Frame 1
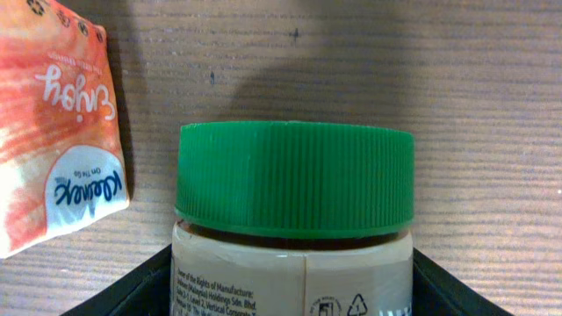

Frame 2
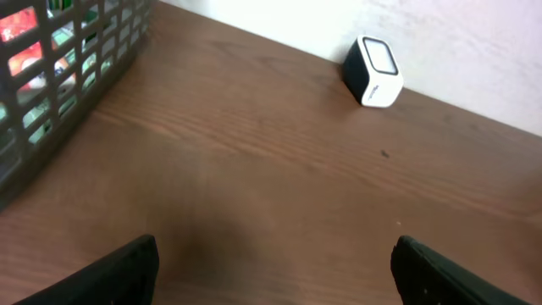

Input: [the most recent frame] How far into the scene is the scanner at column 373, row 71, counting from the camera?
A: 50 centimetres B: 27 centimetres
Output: A: 50 centimetres
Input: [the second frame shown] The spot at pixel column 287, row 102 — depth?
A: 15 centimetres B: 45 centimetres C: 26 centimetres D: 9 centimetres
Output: B: 45 centimetres
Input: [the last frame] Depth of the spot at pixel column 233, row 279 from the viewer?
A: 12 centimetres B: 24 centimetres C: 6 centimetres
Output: B: 24 centimetres
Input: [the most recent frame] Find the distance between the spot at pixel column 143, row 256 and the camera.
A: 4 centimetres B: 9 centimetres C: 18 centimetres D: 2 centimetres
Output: B: 9 centimetres
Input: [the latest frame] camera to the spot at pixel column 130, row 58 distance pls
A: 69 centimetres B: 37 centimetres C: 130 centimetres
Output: B: 37 centimetres
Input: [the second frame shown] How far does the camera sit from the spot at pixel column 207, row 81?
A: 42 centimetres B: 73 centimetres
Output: A: 42 centimetres
